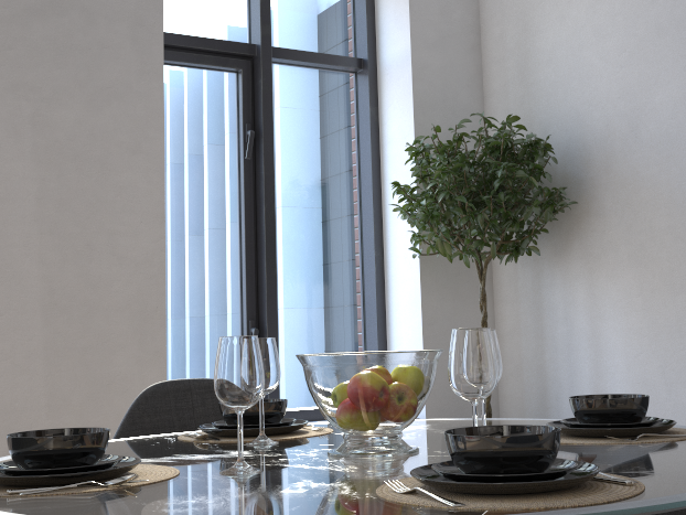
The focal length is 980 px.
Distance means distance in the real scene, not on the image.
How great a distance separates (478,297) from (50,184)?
2.18 m

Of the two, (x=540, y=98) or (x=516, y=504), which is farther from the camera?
(x=540, y=98)

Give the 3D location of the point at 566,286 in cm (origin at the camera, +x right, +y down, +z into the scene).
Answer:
(105, 13, 457)

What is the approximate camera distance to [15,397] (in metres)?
3.90

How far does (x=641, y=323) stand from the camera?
13.6 ft

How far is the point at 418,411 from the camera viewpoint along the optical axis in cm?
179

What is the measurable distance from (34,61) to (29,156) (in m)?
0.40

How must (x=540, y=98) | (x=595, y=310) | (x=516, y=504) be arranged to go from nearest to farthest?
(x=516, y=504), (x=595, y=310), (x=540, y=98)

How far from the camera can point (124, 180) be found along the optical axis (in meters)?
4.18

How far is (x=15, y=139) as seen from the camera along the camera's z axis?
3.98 meters

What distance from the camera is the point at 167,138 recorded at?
4776 millimetres

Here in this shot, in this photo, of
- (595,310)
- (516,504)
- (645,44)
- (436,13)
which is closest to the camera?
(516,504)

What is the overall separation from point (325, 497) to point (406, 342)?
366cm

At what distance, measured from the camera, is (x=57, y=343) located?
3.99 m

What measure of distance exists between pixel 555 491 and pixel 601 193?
3266 mm

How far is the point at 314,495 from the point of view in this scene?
1331 mm

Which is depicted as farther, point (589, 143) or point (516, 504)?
point (589, 143)

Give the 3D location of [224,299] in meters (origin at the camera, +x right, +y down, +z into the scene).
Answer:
(-0.58, 0.20, 4.84)

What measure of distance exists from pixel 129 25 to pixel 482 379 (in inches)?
124

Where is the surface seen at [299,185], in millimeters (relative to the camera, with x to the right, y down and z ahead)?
(-226, -374, 5098)

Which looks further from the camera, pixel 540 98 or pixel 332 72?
pixel 332 72

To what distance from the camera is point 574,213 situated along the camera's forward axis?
4.52 metres

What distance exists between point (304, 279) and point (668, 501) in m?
3.94
